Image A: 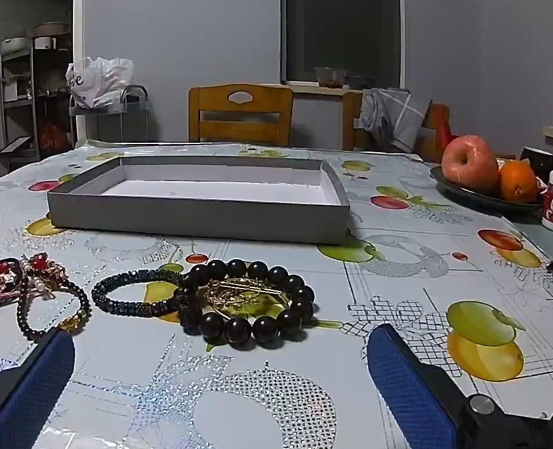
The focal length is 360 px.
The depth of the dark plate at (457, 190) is 0.464 m.
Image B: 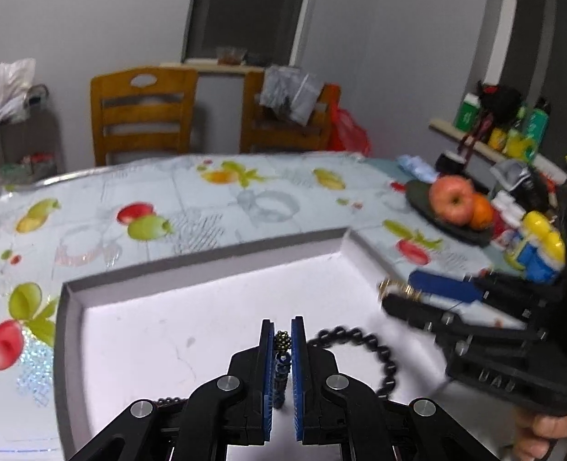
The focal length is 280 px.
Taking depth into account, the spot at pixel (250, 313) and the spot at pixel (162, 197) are 0.229 m apart.
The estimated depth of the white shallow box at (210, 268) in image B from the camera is 0.248 m.
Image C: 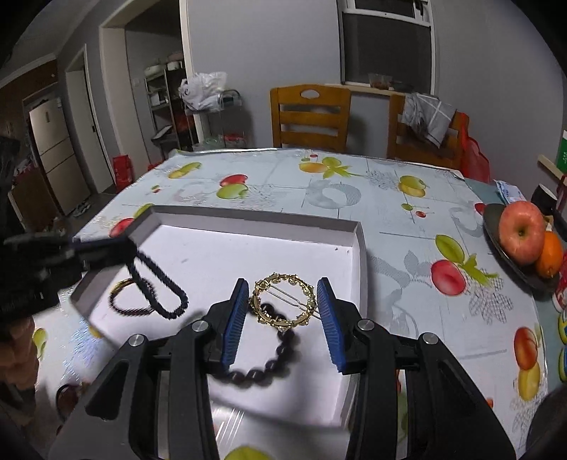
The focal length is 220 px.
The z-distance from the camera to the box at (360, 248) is 0.199 m.
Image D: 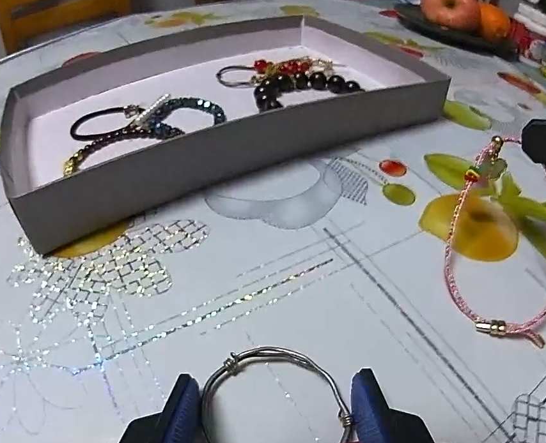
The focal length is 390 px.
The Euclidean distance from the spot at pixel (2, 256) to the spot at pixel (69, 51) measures 0.393 m.
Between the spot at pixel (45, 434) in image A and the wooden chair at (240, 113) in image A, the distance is 1.416 m.
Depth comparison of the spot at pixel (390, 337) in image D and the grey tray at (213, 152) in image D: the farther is the grey tray at (213, 152) in image D.
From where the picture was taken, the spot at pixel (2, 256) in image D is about 0.171 m away.
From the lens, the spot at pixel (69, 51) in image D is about 0.444 m away.
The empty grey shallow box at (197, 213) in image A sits 0.304 m from the camera.
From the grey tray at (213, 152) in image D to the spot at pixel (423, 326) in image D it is 0.126 m.
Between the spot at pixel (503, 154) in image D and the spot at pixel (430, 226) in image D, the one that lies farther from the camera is the spot at pixel (503, 154) in image D.
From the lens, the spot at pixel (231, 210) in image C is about 0.256 m away.
